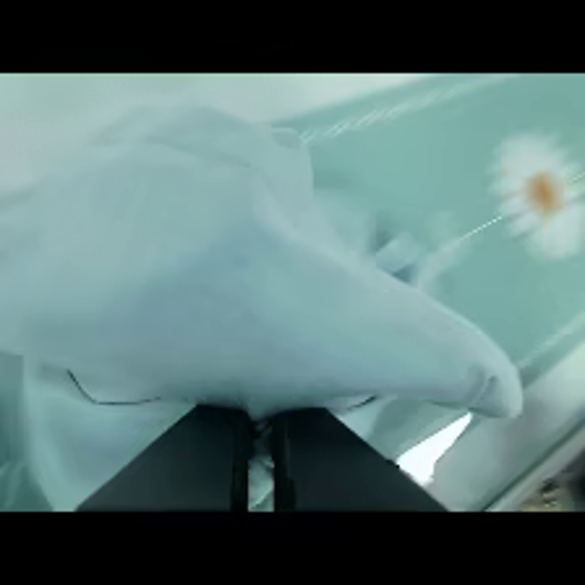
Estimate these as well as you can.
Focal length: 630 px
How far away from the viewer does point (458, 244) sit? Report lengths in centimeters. 48.4 cm
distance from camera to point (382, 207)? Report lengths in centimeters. 45.1 cm
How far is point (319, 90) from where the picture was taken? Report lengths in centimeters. 44.1 cm
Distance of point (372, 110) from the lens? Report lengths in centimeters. 45.8 cm
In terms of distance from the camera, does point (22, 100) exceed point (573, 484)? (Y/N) N
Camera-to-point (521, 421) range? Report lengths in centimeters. 49.4 cm
